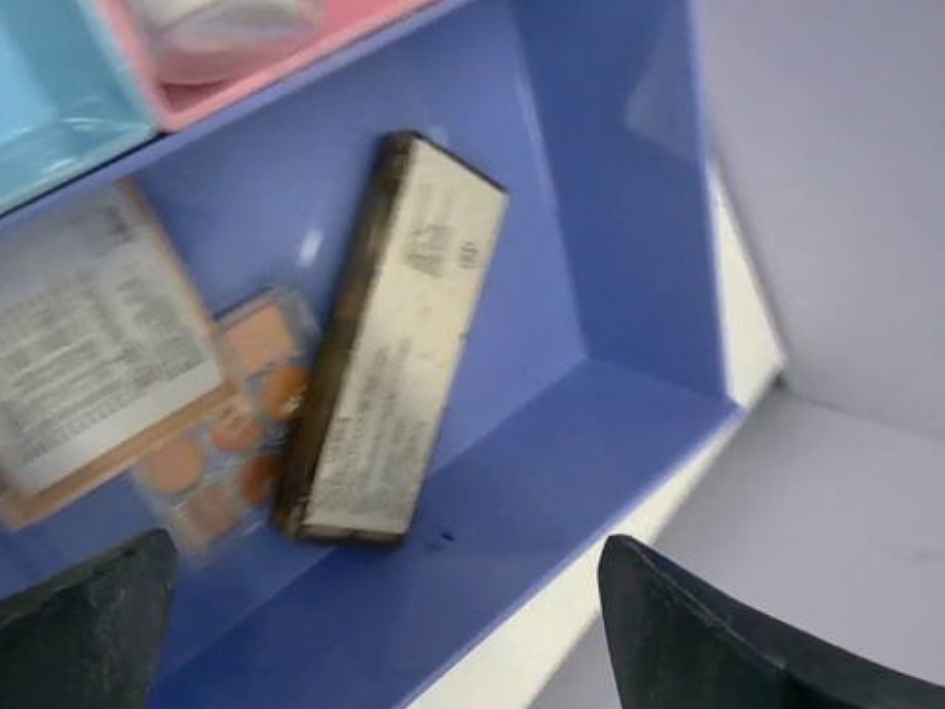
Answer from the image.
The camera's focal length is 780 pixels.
[INFO] fingertip plane to the blue tray seen at (556, 87): 0.18 m.
[INFO] L/R of the blue tray seen at (556, 87) w.r.t. gripper: Right.
